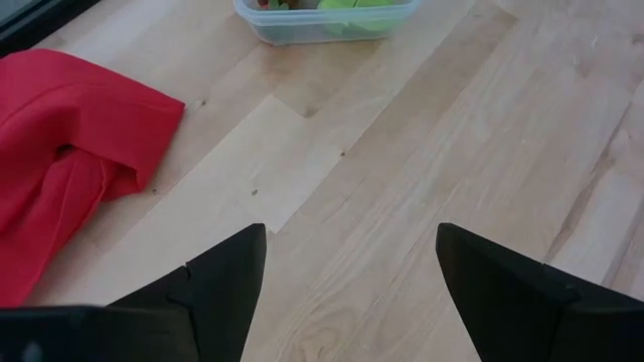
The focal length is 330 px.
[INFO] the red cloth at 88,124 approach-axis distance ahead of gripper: 0.141 meters
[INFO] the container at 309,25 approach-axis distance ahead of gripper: 0.231 meters
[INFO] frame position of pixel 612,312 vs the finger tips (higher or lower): Lower
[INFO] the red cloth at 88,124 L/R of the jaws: Left
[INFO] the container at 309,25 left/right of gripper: Left
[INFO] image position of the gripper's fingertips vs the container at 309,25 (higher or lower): Lower
